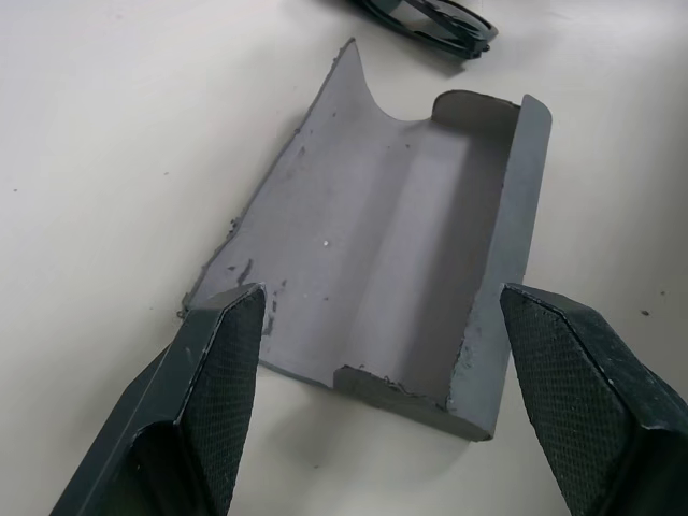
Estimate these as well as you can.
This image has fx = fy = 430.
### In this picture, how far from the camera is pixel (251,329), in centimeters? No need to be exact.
9cm.

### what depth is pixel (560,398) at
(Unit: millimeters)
75mm.

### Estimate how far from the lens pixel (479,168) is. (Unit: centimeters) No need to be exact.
21cm.

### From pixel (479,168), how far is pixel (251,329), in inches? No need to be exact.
6in.

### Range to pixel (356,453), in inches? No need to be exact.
6in.

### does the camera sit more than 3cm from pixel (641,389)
Yes.

